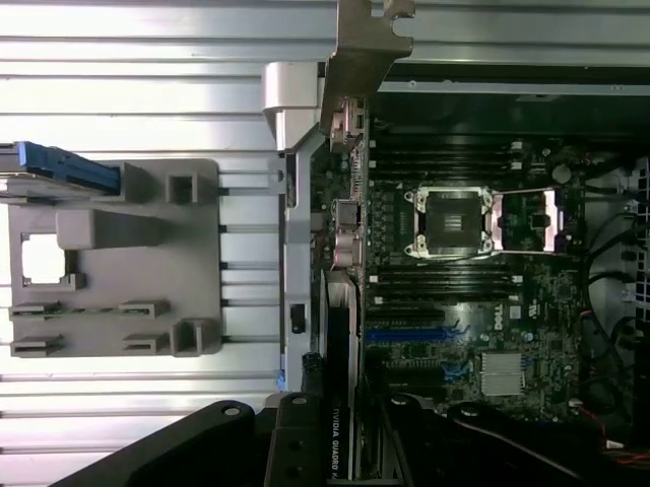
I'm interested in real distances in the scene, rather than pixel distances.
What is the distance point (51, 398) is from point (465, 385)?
44.9 centimetres

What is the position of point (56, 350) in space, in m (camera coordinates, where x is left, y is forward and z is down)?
(0.281, 0.415, 0.108)

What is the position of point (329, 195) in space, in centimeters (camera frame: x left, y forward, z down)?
(-0.6, 41.2, -5.4)

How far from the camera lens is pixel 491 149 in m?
0.411

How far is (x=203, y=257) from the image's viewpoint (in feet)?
1.398

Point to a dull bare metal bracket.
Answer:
[362, 62]

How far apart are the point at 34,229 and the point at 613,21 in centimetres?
66.6

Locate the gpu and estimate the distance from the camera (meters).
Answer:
(340,315), 0.138 meters

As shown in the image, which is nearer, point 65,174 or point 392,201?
point 65,174

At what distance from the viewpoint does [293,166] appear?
0.277m

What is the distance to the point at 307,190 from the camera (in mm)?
278

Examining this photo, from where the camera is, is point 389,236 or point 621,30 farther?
point 621,30

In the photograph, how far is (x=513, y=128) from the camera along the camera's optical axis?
1.278 ft

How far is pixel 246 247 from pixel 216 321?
8.6 centimetres

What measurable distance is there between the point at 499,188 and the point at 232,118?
29.1 cm

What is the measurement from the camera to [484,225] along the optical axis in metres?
0.413

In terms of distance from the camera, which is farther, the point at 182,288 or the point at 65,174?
the point at 182,288

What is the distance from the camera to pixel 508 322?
0.420 meters

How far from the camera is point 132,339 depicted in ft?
1.332
